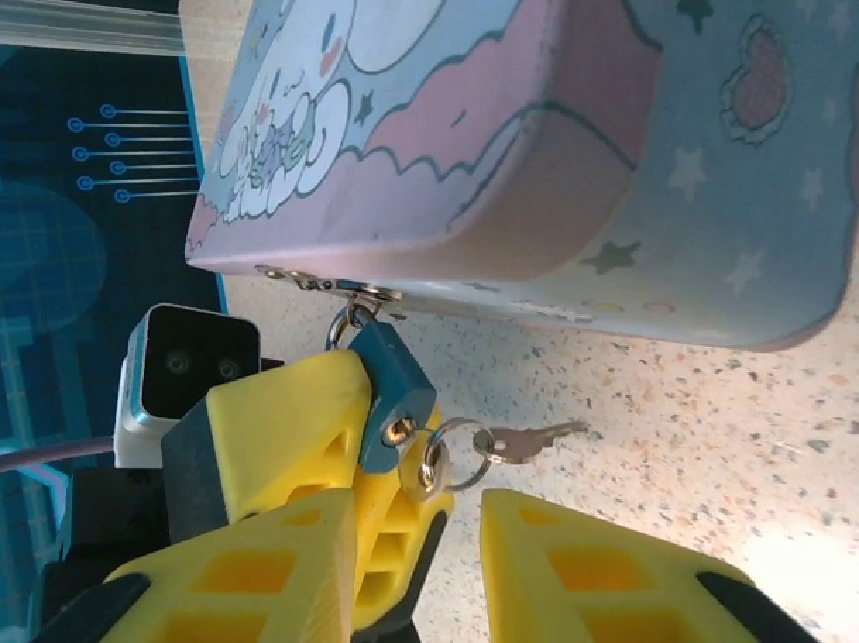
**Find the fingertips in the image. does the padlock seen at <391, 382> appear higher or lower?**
Higher.

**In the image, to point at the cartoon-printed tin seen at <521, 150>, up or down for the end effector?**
Up.

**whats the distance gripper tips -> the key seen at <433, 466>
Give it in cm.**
3.2 cm.

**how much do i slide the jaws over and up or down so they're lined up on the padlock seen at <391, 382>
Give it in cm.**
0.5 cm left / 0.8 cm up.

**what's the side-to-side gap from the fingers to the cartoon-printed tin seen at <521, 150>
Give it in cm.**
0.9 cm right.

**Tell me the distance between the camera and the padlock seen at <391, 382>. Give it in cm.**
11.5 cm.

